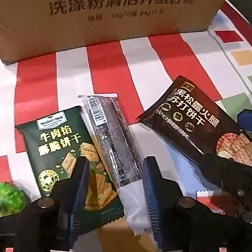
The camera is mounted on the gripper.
- Is the long dark snack bar at (114, 146) at less than 20 centimeters from the camera?
= Yes
- Is the green-wrapped candy at (5, 197) at less than 30 centimeters from the camera?
= Yes
- Is the dark brown cracker packet at (202, 125) at less than 30 centimeters from the camera?
= Yes
- Is the green cracker packet at (62, 153) at less than 30 centimeters from the camera?
= Yes
